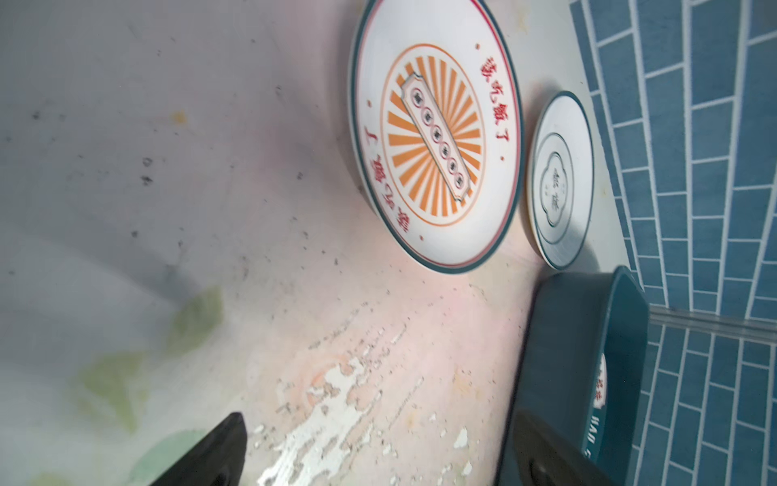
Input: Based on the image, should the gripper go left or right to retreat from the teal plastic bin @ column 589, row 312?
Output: left
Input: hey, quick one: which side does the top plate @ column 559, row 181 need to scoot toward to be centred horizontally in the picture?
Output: left
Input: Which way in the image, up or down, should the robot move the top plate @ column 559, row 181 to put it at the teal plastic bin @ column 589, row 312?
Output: down
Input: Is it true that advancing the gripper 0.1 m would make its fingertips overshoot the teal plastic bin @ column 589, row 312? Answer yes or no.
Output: No.
